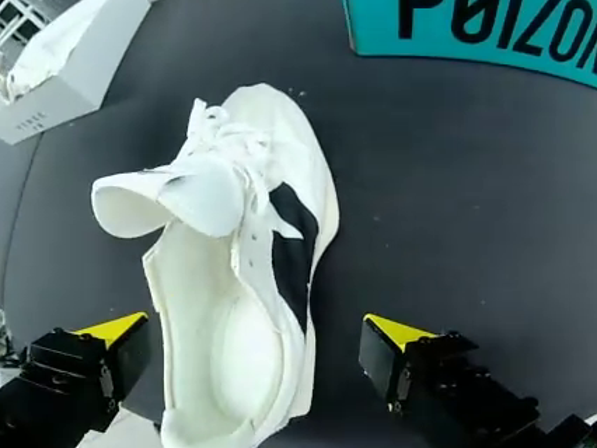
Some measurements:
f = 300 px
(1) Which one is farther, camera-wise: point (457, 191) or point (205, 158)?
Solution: point (457, 191)
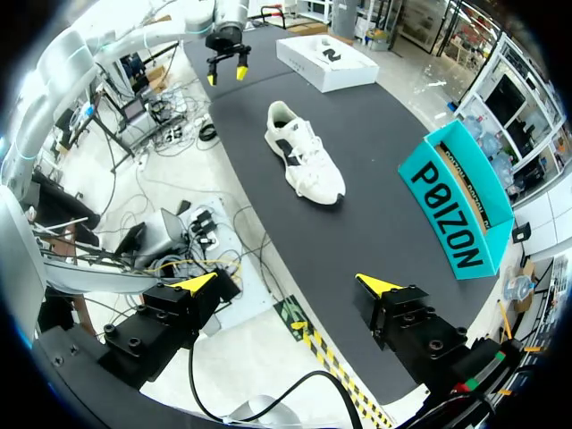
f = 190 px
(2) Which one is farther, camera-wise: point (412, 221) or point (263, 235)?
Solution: point (263, 235)
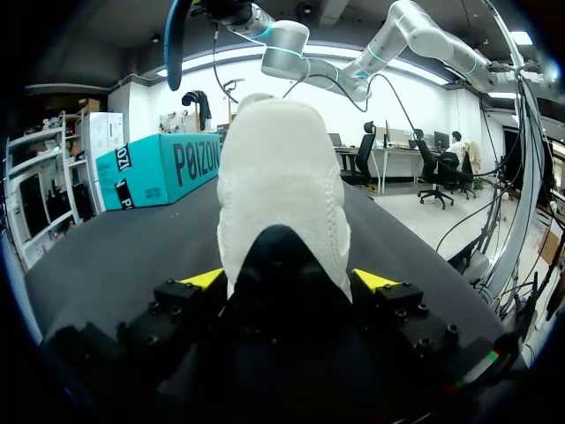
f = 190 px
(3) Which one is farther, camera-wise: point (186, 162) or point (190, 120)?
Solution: point (190, 120)
